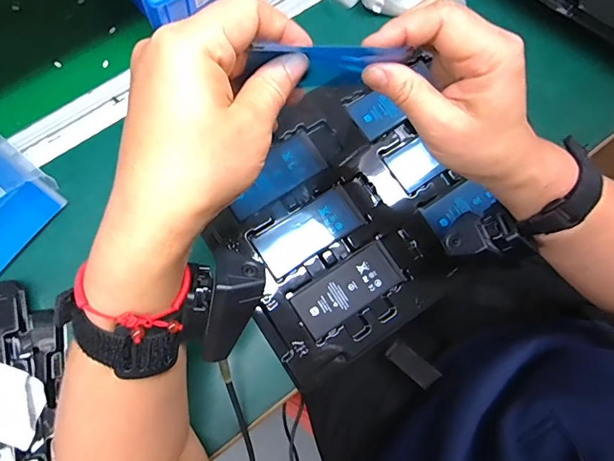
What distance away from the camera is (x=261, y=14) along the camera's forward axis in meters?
0.18

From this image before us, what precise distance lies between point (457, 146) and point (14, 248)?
0.36 metres

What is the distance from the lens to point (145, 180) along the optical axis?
167 millimetres

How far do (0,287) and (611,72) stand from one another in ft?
2.06

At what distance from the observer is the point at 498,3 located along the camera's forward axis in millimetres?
472

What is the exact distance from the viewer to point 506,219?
0.31 meters

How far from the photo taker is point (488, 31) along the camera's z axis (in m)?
0.23

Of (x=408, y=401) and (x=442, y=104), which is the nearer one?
(x=442, y=104)

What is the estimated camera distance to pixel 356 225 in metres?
0.39

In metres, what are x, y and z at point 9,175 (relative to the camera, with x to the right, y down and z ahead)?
(-0.242, -0.044, 0.324)

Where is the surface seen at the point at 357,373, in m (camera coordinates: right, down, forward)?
(0.056, 0.161, 0.475)

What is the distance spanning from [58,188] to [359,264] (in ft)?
0.92

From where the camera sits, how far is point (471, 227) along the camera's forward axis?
0.31 m

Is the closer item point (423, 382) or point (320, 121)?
point (320, 121)

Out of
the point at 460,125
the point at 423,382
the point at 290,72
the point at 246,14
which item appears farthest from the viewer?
the point at 423,382

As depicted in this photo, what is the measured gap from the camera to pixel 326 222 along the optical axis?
0.39m

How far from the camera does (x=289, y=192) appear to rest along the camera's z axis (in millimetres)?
390

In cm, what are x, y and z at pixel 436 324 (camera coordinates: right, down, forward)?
(16.6, 12.1, 55.1)

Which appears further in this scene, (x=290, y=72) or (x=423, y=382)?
(x=423, y=382)

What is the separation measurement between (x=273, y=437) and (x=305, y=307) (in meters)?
0.32

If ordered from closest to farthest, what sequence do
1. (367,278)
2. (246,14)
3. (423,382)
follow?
(246,14)
(367,278)
(423,382)

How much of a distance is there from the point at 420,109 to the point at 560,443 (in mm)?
212

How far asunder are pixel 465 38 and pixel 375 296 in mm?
220
